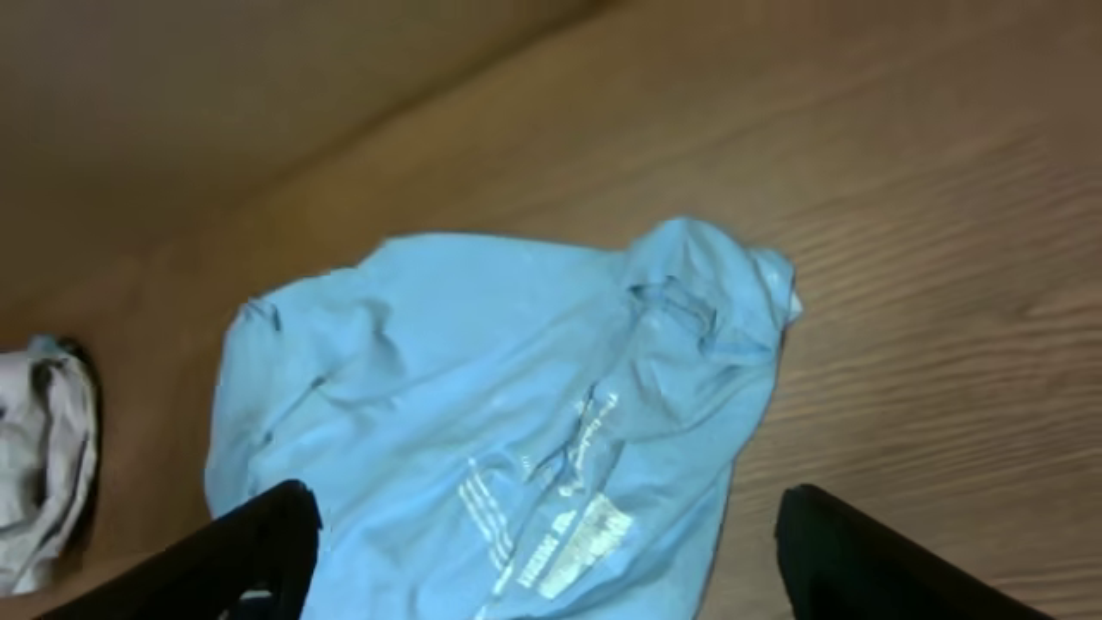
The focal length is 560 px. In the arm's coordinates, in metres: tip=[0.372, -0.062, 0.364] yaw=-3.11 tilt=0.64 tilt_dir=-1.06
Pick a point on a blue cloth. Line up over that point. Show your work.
Blue cloth: pixel (503, 388)
Where the gripper would land: (700, 412)
Gap right in the picture ≈ -0.173 m
Gap up in the picture ≈ 0.017 m
Picture right, in the arm's axes = (cos(yaw), sin(yaw)) = (cos(-3.11), sin(-3.11)) = (-1.000, -0.032)
Picture up, in the arm's axes = (-sin(yaw), cos(yaw)) = (0.032, -1.000)
Move = gap right × picture right + gap up × picture up = -0.173 × (-1.000, -0.032) + 0.017 × (0.032, -1.000) = (0.174, -0.011) m
Target = tip + move = (0.372, -0.062) + (0.174, -0.011) = (0.546, -0.073) m
Length of the move = √(0.174² + (-0.011)²) = 0.174 m
Lined up already (within 0.02 m)? 0.174 ≥ 0.02, so no
